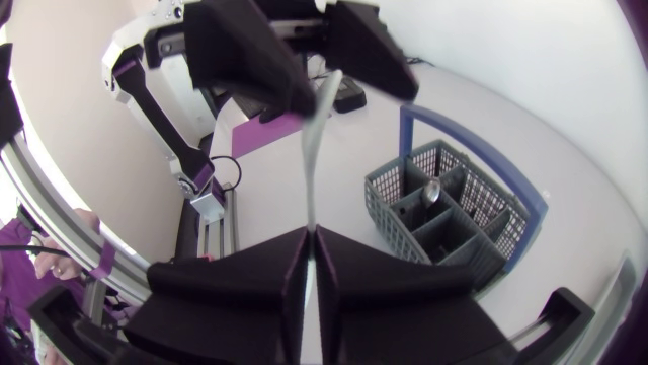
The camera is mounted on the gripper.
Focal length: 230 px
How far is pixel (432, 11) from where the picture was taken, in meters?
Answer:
Pixel (432, 11) sits about 0.666 meters away.
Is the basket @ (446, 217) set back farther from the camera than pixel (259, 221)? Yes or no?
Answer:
No
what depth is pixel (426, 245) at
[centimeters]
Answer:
28.7 centimeters from the camera.
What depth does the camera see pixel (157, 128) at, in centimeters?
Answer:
36.4 centimeters.
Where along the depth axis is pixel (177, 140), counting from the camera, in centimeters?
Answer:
About 39.9 centimeters.
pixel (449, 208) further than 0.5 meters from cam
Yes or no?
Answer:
No
